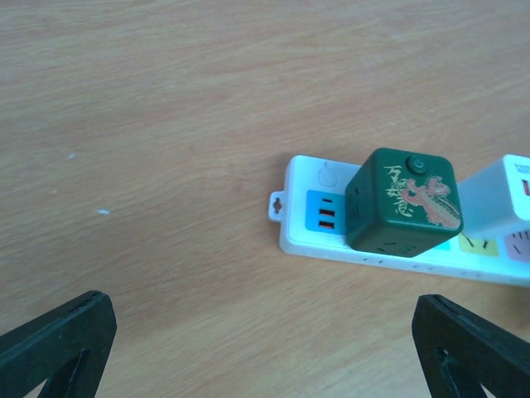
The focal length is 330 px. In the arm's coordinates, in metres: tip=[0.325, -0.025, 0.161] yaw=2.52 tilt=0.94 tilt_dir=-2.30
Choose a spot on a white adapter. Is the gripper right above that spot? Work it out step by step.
White adapter: at (497, 195)
Where the gripper would land: (233, 342)
Offset right in the image ≈ 0.171 m
Offset up in the image ≈ 0.091 m
Image right, in the arm's axes = (cos(yaw), sin(yaw)) = (cos(2.52), sin(2.52)) = (-0.813, 0.582)
Image up, in the arm's axes = (-sin(yaw), cos(yaw)) = (-0.582, -0.813)
Move = offset right × image right + offset up × image up = 0.171 × (-0.813, 0.582) + 0.091 × (-0.582, -0.813) = (-0.192, 0.026) m
Goal = tip + move = (0.325, -0.025) + (-0.192, 0.026) = (0.133, 0.001) m
Length of the move = √((-0.192)² + 0.026²) = 0.194 m
Lined up (within 0.02 m)? 0.194 ≥ 0.02, so no
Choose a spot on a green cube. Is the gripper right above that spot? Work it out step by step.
Green cube: at (402, 199)
Where the gripper would land: (233, 342)
Offset right in the image ≈ 0.091 m
Offset up in the image ≈ 0.076 m
Image right, in the arm's axes = (cos(yaw), sin(yaw)) = (cos(2.52), sin(2.52)) = (-0.813, 0.582)
Image up, in the arm's axes = (-sin(yaw), cos(yaw)) = (-0.582, -0.813)
Move = offset right × image right + offset up × image up = 0.091 × (-0.813, 0.582) + 0.076 × (-0.582, -0.813) = (-0.118, -0.009) m
Goal = tip + move = (0.325, -0.025) + (-0.118, -0.009) = (0.207, -0.034) m
Length of the move = √((-0.118)² + (-0.009)²) = 0.118 m
Lined up (within 0.02 m)? 0.118 ≥ 0.02, so no
